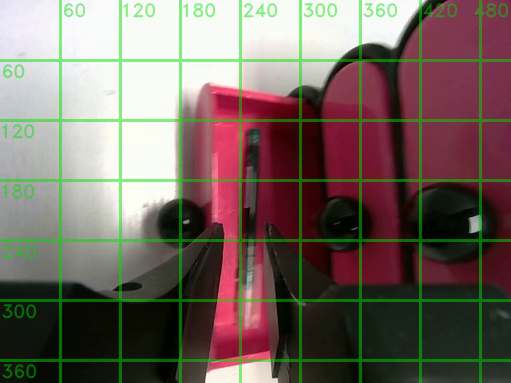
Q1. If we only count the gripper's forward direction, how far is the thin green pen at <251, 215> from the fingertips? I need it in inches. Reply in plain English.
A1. Still 2.1 inches.

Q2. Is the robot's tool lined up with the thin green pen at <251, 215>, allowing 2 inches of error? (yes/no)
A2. no

